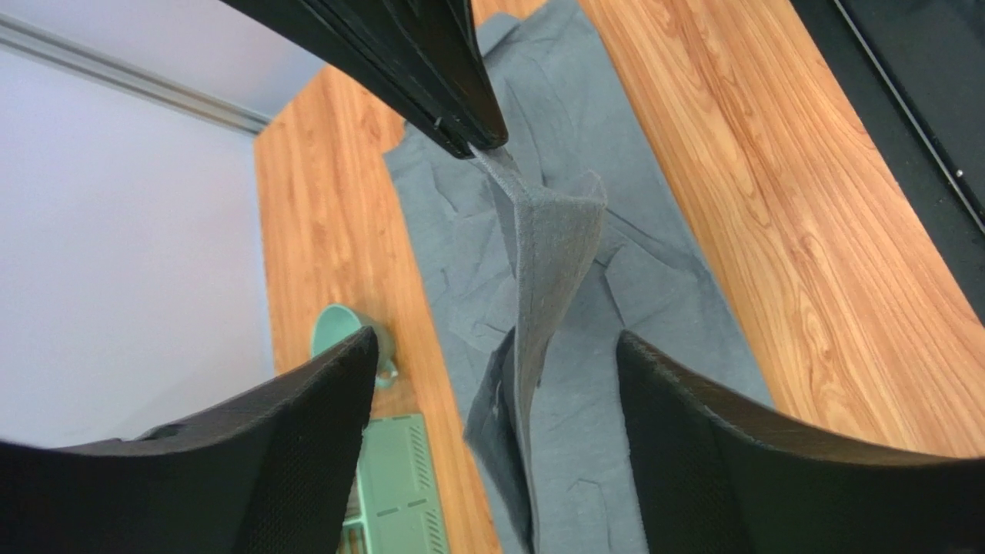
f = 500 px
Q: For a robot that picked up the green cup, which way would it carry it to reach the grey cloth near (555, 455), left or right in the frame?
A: Right.
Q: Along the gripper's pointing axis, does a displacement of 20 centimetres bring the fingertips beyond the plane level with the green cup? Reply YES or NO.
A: NO.
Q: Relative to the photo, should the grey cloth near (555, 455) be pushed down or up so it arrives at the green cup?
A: Up.
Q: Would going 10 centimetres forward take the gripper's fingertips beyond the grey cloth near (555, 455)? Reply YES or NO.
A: YES.
